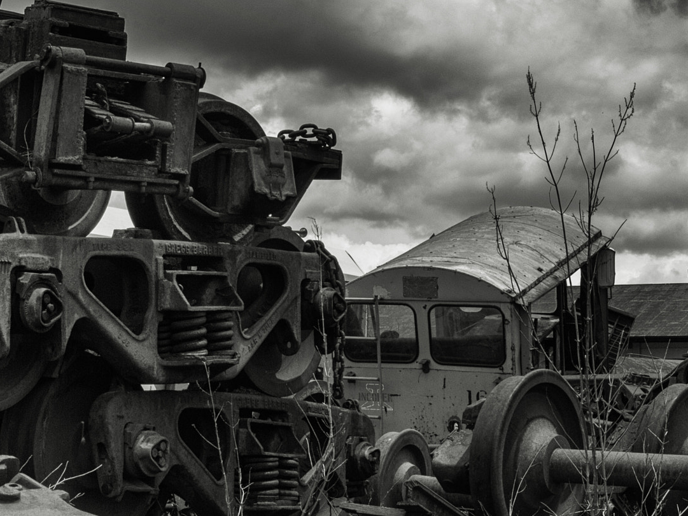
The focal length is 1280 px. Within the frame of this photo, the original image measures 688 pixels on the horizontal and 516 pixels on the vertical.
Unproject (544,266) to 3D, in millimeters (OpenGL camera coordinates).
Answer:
(2057, -94, -13275)

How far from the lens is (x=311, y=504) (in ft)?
26.9

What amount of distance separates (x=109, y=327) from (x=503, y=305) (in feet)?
20.9

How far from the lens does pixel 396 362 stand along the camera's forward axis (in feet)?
44.4

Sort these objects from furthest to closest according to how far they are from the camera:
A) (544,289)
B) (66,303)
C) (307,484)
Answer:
(544,289) > (307,484) > (66,303)

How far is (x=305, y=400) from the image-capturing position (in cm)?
898

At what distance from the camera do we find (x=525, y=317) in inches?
497

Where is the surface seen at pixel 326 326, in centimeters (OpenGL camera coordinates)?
(-12, -46, -858)

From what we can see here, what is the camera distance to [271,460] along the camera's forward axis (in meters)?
8.02

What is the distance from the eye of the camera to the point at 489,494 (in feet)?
24.2

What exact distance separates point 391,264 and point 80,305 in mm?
7098

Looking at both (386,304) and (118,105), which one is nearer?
(118,105)

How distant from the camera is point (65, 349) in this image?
6999 mm

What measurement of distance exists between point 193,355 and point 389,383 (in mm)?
6269

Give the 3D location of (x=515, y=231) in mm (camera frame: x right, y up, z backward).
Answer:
(1881, 292, -14221)

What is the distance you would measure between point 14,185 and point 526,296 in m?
6.50

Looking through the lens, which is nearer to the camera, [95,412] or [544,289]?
[95,412]

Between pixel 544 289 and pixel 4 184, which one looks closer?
pixel 4 184

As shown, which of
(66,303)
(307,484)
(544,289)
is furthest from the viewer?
(544,289)

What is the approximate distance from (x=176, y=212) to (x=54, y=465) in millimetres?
1839

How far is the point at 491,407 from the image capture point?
7387mm

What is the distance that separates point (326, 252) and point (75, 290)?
2.29 m

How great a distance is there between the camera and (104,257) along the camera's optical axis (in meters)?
7.24
